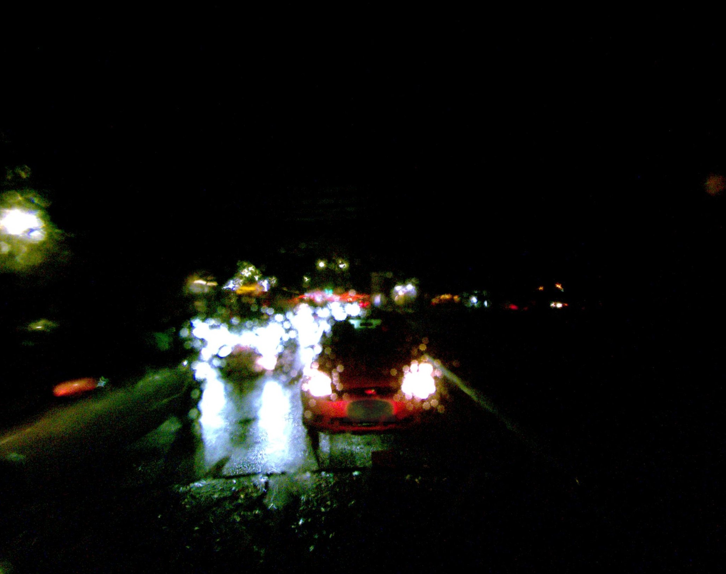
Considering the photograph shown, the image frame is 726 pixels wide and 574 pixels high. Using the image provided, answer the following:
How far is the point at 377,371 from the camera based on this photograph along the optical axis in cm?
379

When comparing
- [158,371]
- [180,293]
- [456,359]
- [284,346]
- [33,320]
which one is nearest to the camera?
[158,371]

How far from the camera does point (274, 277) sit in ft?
246

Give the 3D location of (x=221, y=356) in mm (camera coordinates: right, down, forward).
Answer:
(-3541, 1743, 7995)

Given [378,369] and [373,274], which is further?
[373,274]

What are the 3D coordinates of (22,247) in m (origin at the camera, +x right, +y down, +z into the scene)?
(-11.78, -1.36, 11.45)

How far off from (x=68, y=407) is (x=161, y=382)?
1.37 meters

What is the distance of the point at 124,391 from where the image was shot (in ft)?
10.4

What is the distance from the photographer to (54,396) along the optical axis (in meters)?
2.57

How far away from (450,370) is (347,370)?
12.2 ft

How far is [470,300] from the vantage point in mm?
62891

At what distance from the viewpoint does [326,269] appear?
263 ft

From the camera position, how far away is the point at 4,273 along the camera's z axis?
10.8 metres

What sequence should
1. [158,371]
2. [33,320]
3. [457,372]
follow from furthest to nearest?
[33,320], [457,372], [158,371]

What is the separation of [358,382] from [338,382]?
28 centimetres

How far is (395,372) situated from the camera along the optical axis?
152 inches

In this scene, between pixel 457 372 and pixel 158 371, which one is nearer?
pixel 158 371

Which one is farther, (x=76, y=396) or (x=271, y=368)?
(x=271, y=368)

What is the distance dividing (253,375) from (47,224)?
12.7 m

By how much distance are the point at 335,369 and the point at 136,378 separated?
210cm

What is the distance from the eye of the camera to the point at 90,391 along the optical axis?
2.58 m

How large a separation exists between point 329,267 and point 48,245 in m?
68.3

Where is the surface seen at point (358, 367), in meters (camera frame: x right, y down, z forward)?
(-0.04, 0.99, 3.90)
